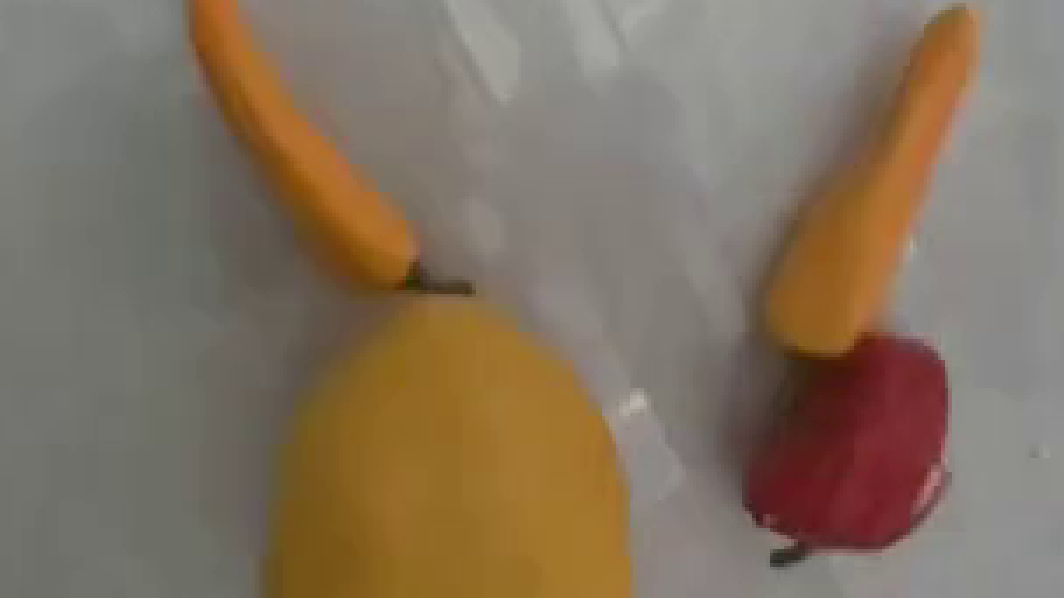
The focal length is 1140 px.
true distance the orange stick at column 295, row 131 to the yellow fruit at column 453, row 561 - 6.6 cm.
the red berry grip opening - 3.0 cm.
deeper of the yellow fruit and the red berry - The red berry.
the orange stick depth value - 16.2 cm.
